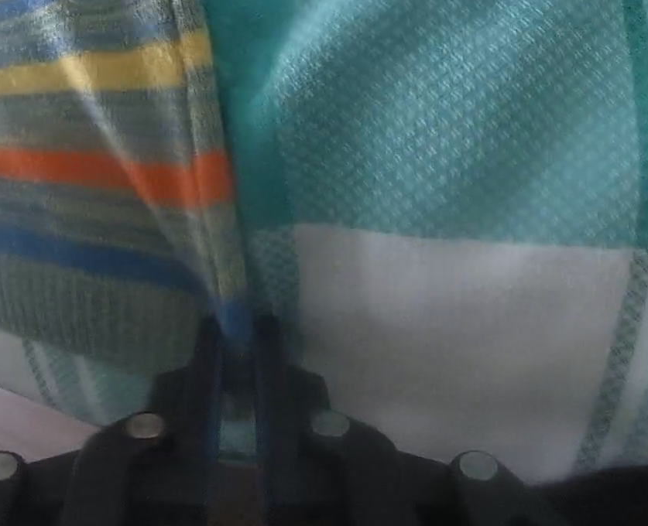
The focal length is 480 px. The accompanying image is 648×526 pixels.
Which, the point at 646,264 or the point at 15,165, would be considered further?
the point at 15,165

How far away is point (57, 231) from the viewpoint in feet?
0.353

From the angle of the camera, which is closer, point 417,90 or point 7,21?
point 417,90

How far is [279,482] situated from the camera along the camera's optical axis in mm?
69

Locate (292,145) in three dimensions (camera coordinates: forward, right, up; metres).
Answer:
(0.086, -0.006, 0.022)

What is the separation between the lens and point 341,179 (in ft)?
0.279

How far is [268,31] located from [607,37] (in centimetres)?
6.6

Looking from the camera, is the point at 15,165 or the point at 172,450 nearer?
the point at 172,450

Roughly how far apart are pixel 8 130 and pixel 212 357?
86mm

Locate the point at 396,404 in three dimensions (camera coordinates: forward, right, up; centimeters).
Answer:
(9.6, 1.6, -2.9)

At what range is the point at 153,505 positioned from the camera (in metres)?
0.063

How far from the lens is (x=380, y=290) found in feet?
0.290

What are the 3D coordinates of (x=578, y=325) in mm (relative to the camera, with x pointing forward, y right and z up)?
(81, 49, -13)

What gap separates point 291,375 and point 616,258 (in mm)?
64

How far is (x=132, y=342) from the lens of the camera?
0.355ft

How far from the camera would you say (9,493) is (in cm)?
5.3

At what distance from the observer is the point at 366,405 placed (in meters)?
0.099

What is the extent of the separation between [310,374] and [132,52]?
0.080 m

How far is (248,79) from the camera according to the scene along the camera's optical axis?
8.8 centimetres

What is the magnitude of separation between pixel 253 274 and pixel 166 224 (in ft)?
0.075

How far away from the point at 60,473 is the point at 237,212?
0.060 metres
